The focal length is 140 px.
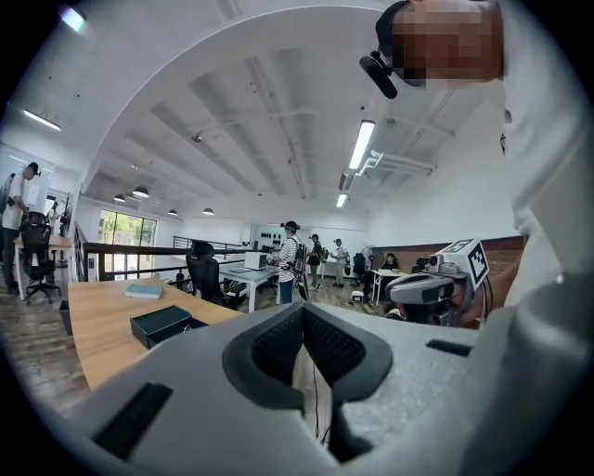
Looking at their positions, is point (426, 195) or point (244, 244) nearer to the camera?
point (426, 195)

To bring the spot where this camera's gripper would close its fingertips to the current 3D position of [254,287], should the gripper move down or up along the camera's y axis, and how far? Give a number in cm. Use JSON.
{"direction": "down", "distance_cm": 59.0}

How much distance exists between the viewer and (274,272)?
218.8cm

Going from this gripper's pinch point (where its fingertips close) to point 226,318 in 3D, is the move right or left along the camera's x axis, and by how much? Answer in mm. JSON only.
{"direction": "left", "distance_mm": 410}

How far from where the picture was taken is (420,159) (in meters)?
2.23

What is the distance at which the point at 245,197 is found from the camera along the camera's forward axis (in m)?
6.17

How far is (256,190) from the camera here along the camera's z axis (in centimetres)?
615.4

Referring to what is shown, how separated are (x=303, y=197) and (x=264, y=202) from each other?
178.6 centimetres

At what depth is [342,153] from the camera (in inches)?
120.14

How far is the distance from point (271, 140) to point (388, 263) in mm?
4499

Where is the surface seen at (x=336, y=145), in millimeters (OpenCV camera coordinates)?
(858, -2038, 2817)

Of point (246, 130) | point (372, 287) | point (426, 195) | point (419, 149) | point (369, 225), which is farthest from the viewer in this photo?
point (369, 225)

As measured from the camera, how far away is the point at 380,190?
160.83 inches

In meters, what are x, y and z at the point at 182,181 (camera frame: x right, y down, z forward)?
(-5.087, -2.331, 4.875)

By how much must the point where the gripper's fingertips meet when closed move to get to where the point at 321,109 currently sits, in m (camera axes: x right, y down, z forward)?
(0.384, -2.213, 1.801)

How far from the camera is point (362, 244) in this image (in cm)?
563.3

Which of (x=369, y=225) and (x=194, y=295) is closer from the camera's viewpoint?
(x=194, y=295)

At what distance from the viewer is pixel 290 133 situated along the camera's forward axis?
8.567 feet

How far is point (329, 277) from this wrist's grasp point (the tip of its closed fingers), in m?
5.82

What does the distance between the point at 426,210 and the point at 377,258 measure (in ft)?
8.70

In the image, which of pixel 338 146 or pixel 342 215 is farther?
pixel 342 215

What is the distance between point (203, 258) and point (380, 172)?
420.4 centimetres

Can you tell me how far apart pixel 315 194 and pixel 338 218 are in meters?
1.42

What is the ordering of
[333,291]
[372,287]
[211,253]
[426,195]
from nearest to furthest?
[211,253]
[426,195]
[372,287]
[333,291]

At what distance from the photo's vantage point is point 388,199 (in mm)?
4076

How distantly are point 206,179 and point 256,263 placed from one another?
16.742 feet

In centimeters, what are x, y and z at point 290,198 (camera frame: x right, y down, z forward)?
(-34.1, -161.3, 605.2)
